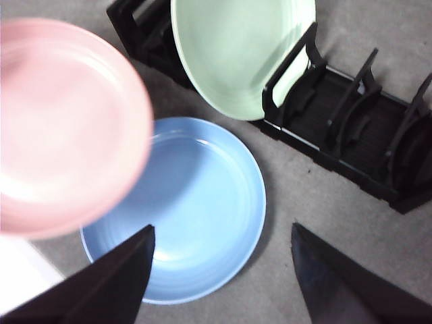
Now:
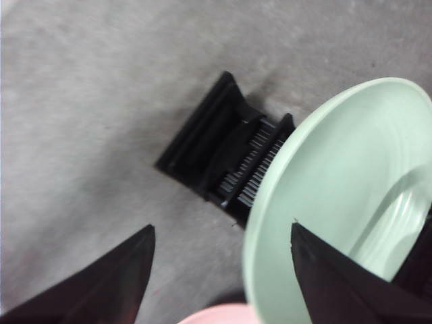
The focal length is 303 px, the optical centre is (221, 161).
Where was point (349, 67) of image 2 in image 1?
out of view
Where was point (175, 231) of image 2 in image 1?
hidden
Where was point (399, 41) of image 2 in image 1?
out of view
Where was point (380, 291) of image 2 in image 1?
on the gripper
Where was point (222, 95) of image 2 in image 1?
out of view
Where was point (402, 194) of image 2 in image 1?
[292, 41]
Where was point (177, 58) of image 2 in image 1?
out of view
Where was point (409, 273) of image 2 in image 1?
[295, 92]
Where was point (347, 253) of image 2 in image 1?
[252, 75]
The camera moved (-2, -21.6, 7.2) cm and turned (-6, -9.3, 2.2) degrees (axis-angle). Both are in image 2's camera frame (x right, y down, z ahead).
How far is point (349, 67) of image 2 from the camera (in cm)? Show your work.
In image 1: out of view, so can't triangulate
Estimated depth ~ 34.5 cm
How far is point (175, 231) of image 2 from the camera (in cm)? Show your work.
In image 1: hidden, so can't triangulate
Estimated depth ~ 34.6 cm
